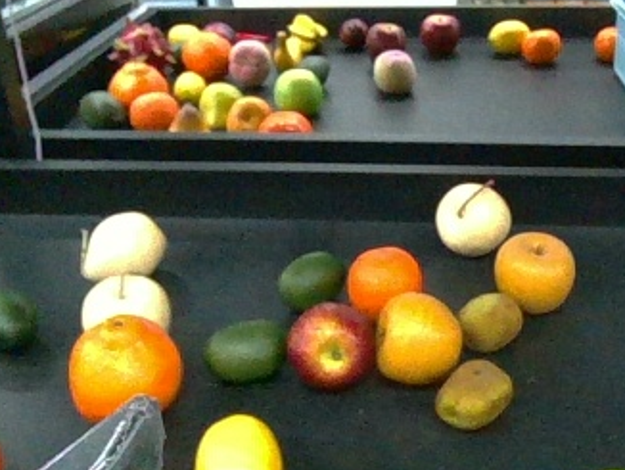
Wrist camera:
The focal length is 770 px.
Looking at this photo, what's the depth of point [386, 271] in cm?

79.1 cm

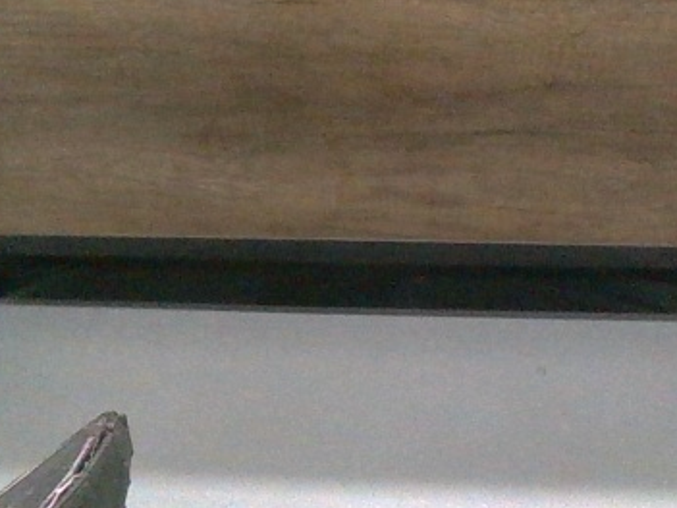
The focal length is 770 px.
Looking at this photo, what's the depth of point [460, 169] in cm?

89.4 cm

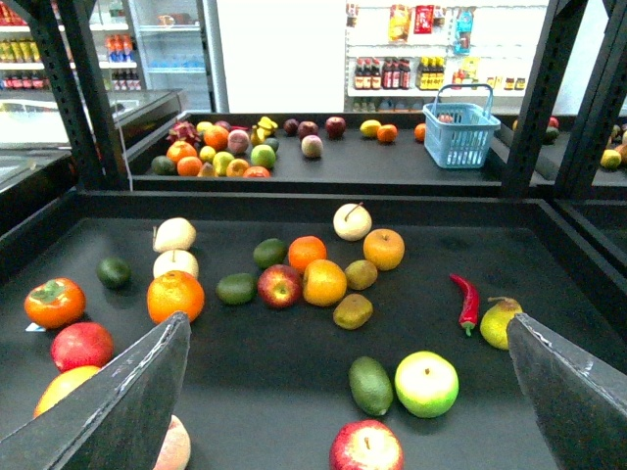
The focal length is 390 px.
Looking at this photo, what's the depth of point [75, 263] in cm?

85.1 cm

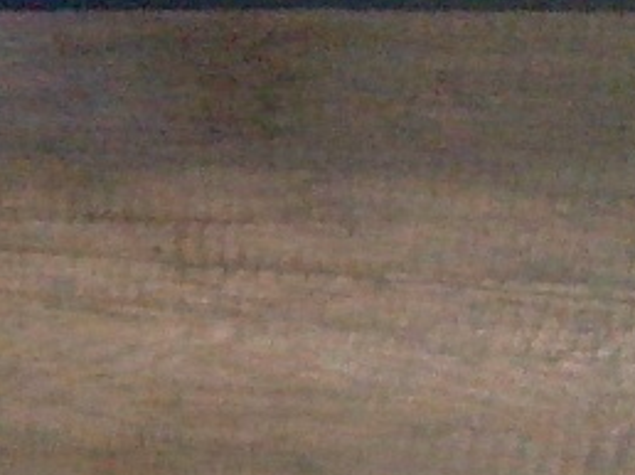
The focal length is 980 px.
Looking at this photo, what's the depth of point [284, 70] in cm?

31.9 cm

